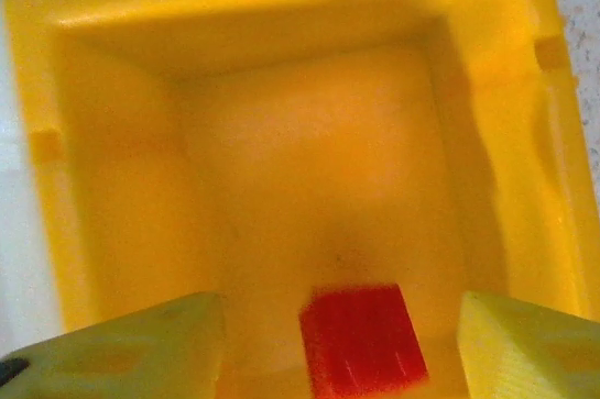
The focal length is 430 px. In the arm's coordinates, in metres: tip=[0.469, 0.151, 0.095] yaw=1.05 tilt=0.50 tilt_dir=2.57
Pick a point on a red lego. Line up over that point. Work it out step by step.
Red lego: at (363, 342)
Spot straight below the gripper: (334, 249)
Gap right in the image ≈ 0.007 m
Gap up in the image ≈ -0.019 m
Image right, in the arm's axes = (cos(yaw), sin(yaw)) = (cos(1.05), sin(1.05)) = (0.498, 0.867)
Image up, in the arm's axes = (-sin(yaw), cos(yaw)) = (-0.867, 0.498)
Move = gap right × image right + gap up × image up = 0.007 × (0.498, 0.867) + (-0.019) × (-0.867, 0.498) = (0.020, -0.003) m
Target = tip + move = (0.469, 0.151) + (0.020, -0.003) = (0.489, 0.148) m
Distance to move = √(0.020² + (-0.003)²) = 0.02022 m
Lined up already (within 0.02 m)? 0.02022 ≥ 0.02, so no
